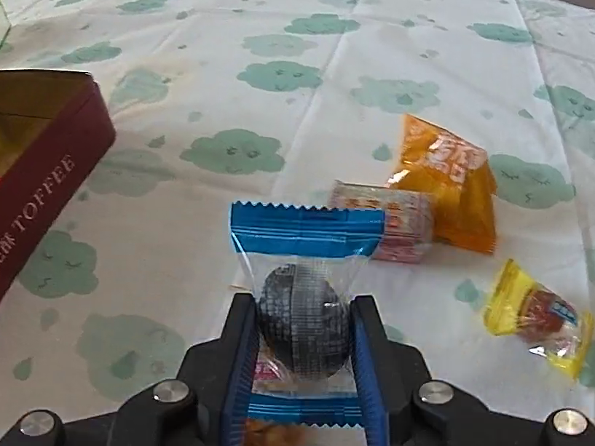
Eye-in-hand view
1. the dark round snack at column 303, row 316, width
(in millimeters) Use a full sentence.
To fit around the dark round snack at column 303, row 316, the fingers should spread 30 millimeters.
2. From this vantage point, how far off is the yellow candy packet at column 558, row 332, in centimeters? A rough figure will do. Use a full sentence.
In this image, the depth of the yellow candy packet at column 558, row 332 is roughly 16 centimeters.
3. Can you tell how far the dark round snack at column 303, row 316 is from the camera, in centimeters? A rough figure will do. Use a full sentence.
Measured from the camera, the dark round snack at column 303, row 316 is 11 centimeters away.
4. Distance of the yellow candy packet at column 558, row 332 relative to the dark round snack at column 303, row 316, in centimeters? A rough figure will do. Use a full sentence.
In the real scene, the dark round snack at column 303, row 316 and the yellow candy packet at column 558, row 332 are separated by 13 centimeters, point to point.
